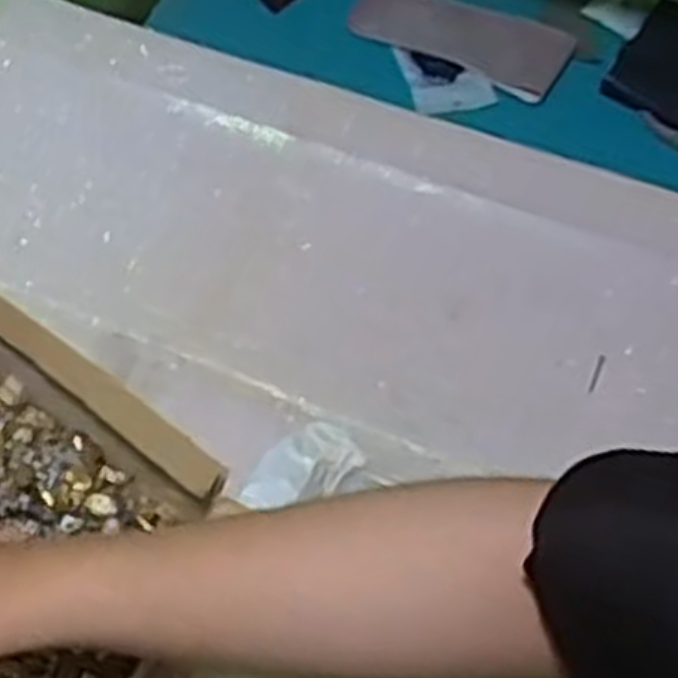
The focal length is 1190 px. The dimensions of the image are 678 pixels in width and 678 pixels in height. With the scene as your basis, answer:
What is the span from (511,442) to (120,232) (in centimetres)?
27.7

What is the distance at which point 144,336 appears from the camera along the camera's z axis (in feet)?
2.40

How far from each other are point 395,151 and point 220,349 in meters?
0.18

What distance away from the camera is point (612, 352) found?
0.74m

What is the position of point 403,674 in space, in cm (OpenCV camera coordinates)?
(2.1, 11.8, 43.8)

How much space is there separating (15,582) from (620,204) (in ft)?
1.64

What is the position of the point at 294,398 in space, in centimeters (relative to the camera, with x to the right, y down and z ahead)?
(-2.8, 3.5, 72.0)

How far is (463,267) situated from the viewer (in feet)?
2.51

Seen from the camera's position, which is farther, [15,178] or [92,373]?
[15,178]

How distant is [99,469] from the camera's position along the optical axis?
63.9 centimetres

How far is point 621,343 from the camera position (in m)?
0.75

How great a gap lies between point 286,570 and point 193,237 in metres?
0.38

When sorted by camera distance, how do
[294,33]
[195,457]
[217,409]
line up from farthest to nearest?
[294,33] > [217,409] > [195,457]

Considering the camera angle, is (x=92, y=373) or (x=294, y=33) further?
(x=294, y=33)

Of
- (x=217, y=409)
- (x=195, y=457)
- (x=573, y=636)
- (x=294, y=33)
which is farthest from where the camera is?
(x=294, y=33)

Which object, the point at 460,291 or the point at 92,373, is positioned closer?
the point at 92,373

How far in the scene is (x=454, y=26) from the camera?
41.86 inches

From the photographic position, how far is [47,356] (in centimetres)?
59.7

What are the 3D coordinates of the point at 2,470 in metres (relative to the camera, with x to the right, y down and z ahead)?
(-0.183, 0.072, 0.634)

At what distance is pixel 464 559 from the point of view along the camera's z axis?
421 millimetres

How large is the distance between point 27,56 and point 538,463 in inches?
17.22

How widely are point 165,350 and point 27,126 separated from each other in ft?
0.64

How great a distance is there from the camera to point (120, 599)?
1.378ft
